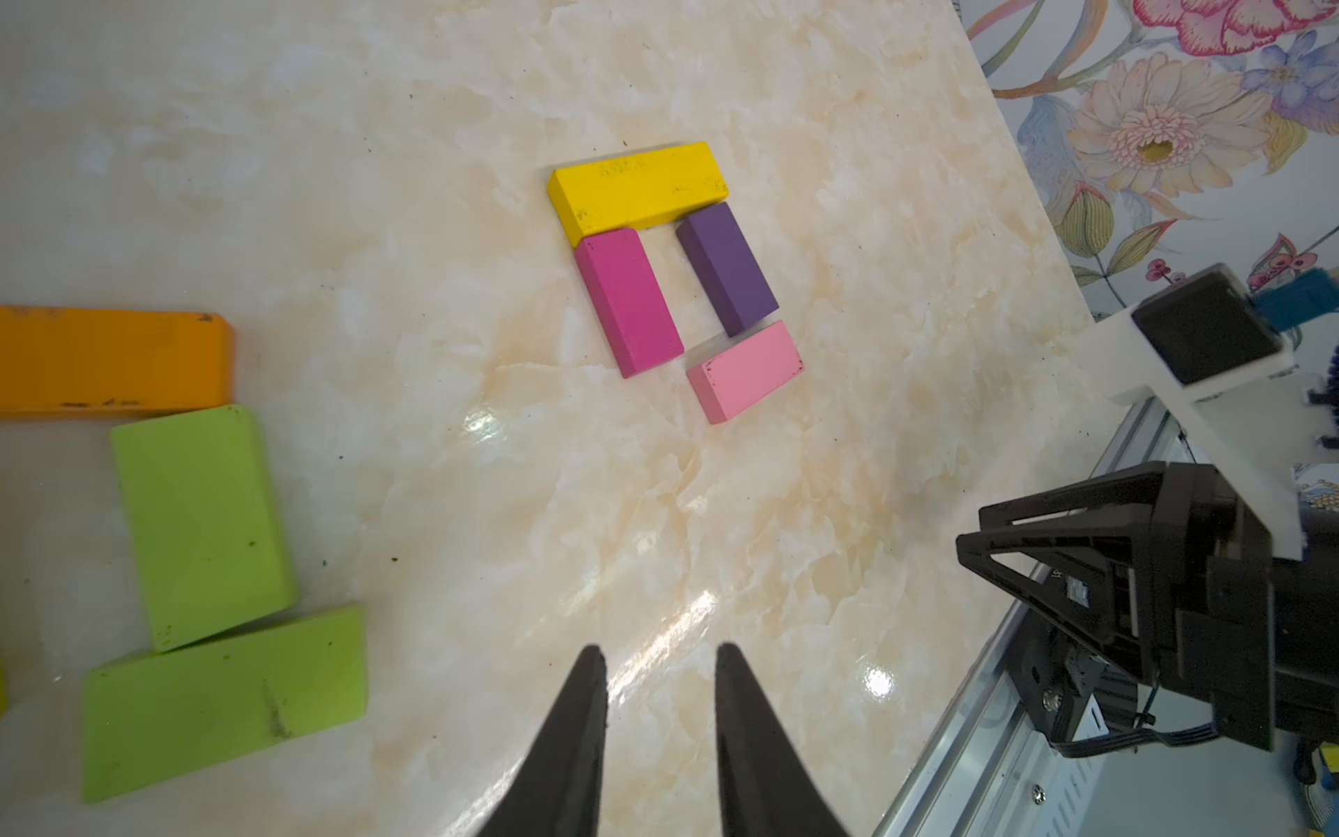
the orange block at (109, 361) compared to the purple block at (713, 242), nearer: the orange block
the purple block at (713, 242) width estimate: 31 mm
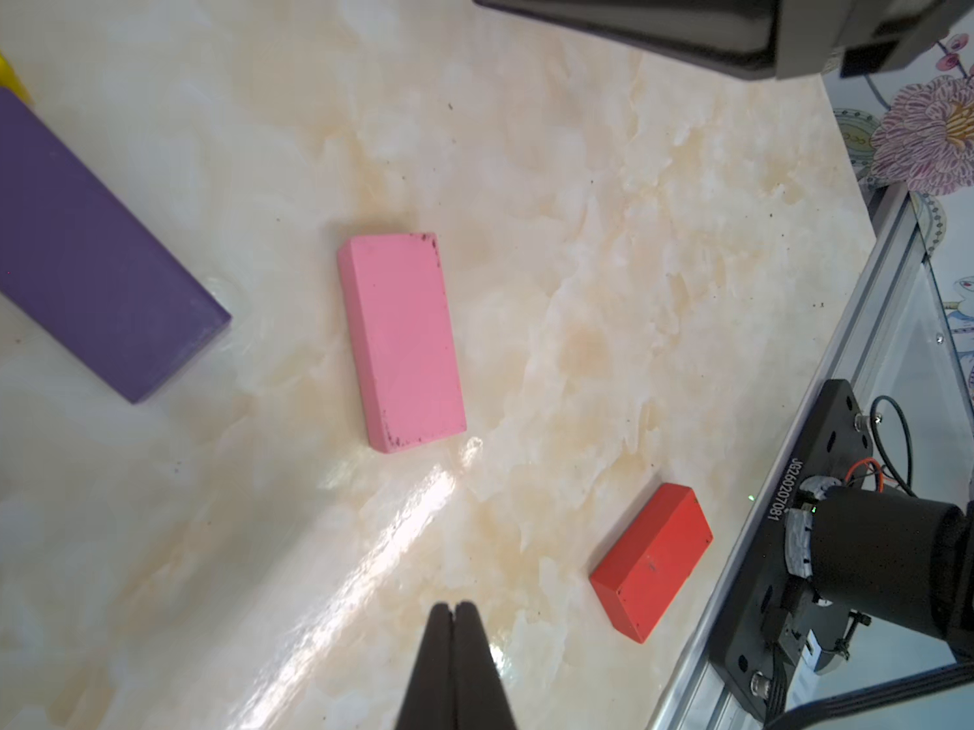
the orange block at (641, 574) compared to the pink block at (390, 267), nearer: the pink block
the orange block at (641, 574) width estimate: 33 mm
